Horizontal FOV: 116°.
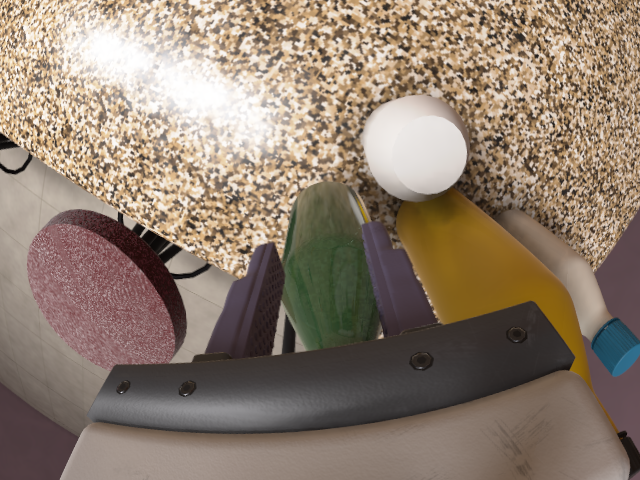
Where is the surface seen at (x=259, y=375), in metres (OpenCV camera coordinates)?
(-0.013, 0.029, 0.062)

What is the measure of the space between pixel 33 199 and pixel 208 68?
6.027ft

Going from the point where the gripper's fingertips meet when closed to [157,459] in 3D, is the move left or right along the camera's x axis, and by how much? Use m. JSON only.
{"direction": "left", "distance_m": 0.031}

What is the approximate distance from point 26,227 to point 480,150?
2234mm

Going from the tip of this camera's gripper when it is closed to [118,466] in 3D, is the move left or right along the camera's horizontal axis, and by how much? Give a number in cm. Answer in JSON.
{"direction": "left", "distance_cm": 4.1}

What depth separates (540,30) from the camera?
23.1 centimetres

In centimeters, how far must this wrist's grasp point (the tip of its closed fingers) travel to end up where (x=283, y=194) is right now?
17.8

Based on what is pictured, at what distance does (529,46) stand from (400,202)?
23.3 cm

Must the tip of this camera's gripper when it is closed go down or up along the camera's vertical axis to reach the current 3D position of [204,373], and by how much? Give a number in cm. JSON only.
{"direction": "down", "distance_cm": 2.5}

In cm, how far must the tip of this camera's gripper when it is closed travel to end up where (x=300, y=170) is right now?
17.3

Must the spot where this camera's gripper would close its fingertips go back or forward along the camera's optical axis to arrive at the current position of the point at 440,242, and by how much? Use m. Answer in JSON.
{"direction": "forward", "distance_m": 0.070}

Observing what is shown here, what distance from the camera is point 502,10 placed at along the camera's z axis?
22.7 centimetres

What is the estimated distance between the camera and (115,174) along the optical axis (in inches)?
11.93

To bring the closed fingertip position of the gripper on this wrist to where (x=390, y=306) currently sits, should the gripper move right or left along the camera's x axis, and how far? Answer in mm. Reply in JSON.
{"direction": "right", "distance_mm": 20}

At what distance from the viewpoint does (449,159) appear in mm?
218

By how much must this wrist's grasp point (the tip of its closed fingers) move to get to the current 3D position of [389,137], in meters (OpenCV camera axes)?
(0.049, -0.079, 0.064)

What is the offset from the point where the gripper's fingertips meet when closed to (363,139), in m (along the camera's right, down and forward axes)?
(0.039, -0.098, 0.127)

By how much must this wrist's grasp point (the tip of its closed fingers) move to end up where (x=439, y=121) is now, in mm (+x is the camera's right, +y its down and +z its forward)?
(85, -90, 53)

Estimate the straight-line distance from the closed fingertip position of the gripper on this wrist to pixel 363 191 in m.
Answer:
0.179

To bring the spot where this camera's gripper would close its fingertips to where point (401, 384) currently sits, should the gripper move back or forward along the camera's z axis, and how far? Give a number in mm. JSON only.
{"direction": "back", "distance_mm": 101}
